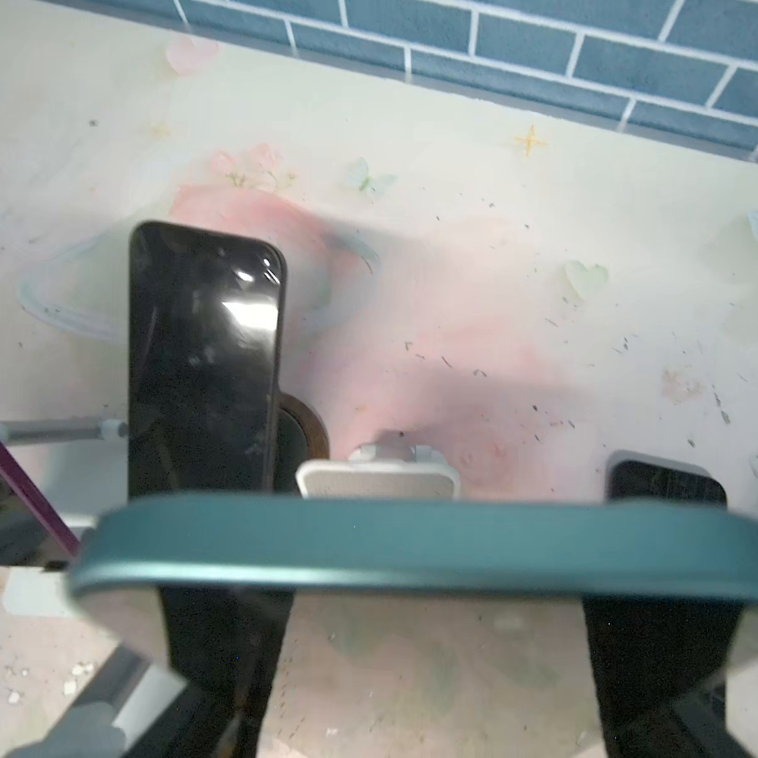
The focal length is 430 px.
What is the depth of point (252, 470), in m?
0.212
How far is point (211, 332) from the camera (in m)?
0.199
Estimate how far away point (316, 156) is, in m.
0.375
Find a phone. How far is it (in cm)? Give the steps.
Pixel: (208, 282)
Opposite edges: (131, 359), (278, 360)
Apparent size = sqrt((278 - 131)^2 + (360 - 359)^2) = 147 px
True size ≈ 7.3 cm
Depth = focal length * true size / apparent size = 430 * 7.3 / 147 = 21.4 cm
